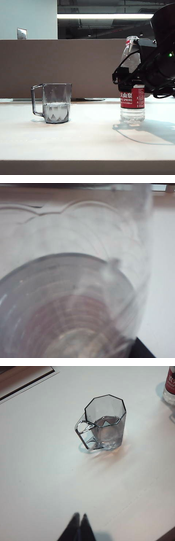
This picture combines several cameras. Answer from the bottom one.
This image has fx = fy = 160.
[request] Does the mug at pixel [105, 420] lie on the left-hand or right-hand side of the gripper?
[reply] right
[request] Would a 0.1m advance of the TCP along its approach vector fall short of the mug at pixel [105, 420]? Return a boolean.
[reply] true
